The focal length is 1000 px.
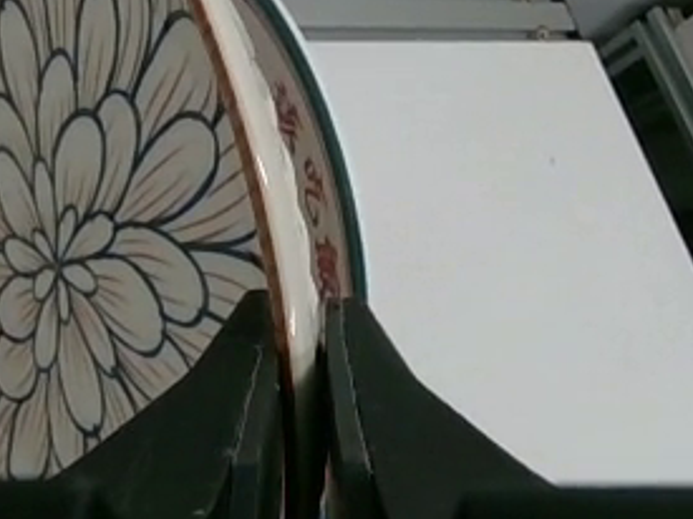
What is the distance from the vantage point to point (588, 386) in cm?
51.8

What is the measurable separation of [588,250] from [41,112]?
410 mm

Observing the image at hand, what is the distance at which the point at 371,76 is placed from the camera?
0.519 meters

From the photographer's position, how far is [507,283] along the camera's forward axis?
516mm

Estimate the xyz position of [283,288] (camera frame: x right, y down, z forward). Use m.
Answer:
(-0.008, 0.003, 0.120)

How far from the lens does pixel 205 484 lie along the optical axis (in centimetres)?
7.9

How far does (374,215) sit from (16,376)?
27.3 centimetres

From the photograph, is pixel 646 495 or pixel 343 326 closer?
pixel 646 495

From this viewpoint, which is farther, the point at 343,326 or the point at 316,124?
the point at 316,124

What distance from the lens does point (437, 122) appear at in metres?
0.534

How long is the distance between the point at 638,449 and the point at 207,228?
396mm

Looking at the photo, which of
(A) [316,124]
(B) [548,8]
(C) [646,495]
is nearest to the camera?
(C) [646,495]

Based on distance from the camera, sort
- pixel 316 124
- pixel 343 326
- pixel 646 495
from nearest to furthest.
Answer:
pixel 646 495
pixel 343 326
pixel 316 124

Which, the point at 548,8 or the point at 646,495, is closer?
the point at 646,495

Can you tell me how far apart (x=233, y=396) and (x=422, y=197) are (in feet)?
1.343

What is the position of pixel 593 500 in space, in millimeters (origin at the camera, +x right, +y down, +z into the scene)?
(9, 8, 35)

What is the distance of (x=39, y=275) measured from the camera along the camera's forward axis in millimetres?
217

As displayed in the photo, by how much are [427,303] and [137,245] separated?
0.298 metres

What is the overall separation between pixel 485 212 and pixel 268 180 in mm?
413

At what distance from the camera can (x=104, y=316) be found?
0.205 meters

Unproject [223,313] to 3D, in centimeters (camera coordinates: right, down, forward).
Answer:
(-2.3, 1.0, 18.2)

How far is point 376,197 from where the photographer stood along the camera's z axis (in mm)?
488

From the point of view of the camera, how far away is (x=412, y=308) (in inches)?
18.63
